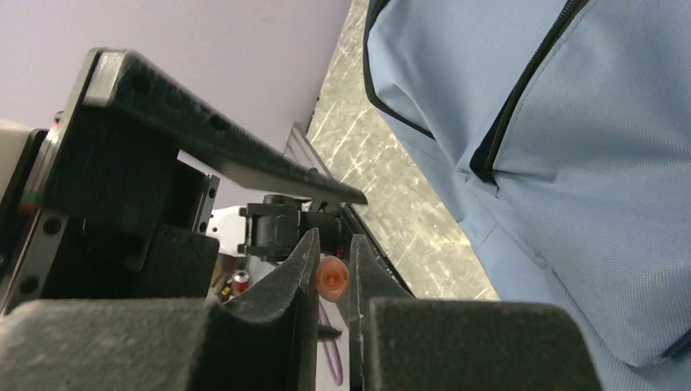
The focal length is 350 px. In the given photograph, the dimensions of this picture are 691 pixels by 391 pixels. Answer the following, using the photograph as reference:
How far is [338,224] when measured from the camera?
523mm

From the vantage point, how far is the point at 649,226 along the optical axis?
5.97 inches

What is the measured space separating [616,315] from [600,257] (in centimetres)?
2.6

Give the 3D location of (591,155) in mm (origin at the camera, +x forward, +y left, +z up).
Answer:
(190, -130, 21)

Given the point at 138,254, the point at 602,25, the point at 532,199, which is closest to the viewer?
the point at 138,254

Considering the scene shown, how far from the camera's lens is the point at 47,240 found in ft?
0.393

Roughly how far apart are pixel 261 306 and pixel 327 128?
568 mm

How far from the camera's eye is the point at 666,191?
6.23 inches

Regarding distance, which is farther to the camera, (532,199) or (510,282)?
(510,282)

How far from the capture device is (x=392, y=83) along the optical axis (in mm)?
331

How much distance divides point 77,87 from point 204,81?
553 mm

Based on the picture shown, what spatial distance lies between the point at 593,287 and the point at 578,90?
0.100 meters

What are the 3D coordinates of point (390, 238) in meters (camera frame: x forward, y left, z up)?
(0.449, -0.049, -0.056)

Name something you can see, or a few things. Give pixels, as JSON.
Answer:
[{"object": "thin orange pen", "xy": [332, 276]}]

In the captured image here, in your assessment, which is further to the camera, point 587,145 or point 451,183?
point 451,183

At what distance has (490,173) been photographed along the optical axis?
0.261 m

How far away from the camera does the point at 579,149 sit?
0.635 feet

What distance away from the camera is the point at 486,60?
0.307 meters
